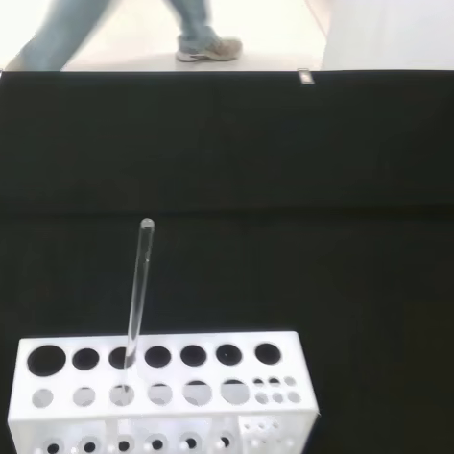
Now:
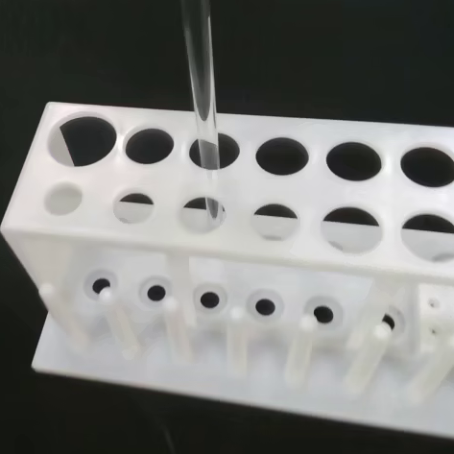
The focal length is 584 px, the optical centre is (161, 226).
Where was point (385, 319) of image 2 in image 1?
[222, 438]
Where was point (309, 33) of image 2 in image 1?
[157, 264]
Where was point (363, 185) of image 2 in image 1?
[199, 367]
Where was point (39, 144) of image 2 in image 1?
[21, 365]
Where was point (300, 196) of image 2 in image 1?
[170, 377]
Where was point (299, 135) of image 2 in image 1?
[165, 344]
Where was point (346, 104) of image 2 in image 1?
[184, 309]
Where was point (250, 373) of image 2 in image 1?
out of view
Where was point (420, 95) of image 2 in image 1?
[225, 299]
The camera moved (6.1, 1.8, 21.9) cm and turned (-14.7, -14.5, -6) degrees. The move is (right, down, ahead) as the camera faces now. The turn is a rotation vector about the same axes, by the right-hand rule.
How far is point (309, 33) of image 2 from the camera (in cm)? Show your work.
Same point in image 1: (157, 264)
Lens distortion: small
With the camera's turn undone = (157, 264) rotated by (14.7, 14.5, 6) degrees = (314, 118)
Parallax in y = 118 - 33 = 85 px
Pixels from centre = 118 - 226 = -108 px
Depth = (focal length · move down - pixels from centre · move ahead) / parallax = (584 · 1.8 - (-108) · 21.9) / 85 = (1051.2 - (-2365.2)) / 85 = 3416.4 / 85 = 40.2 cm
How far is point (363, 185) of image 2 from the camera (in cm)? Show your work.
Same point in image 1: (199, 367)
Lens distortion: small
With the camera's turn undone = (199, 367) rotated by (14.7, 14.5, 6) degrees = (343, 228)
Parallax in y = 228 - 185 = 43 px
Pixels from centre = 228 - 226 = 2 px
Depth = (focal length · move down - pixels from centre · move ahead) / parallax = (584 · 1.8 - 2 · 21.9) / 43 = (1051.2 - 43.8) / 43 = 1007.4 / 43 = 23.4 cm
